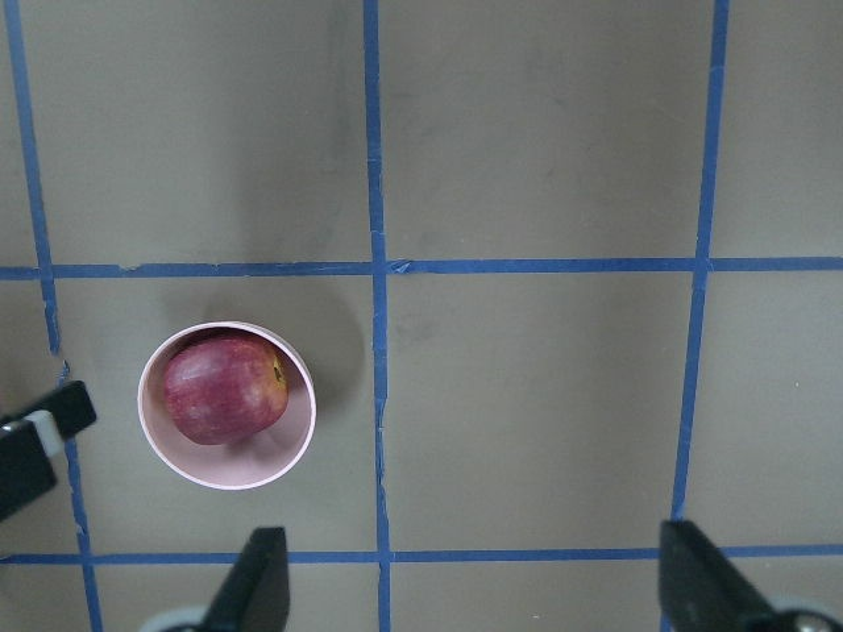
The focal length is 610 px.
What distance lies between the small pink bowl near (258, 460) and the tips of the gripper (millimetres)?
313
For the dark red apple near (224, 381), what's the left/right correction for the gripper (millimetres)? Positive means right.
-143
How far forward is the dark red apple near (224, 381), measured from the fingertips along where the gripper points (millimetres)?
234
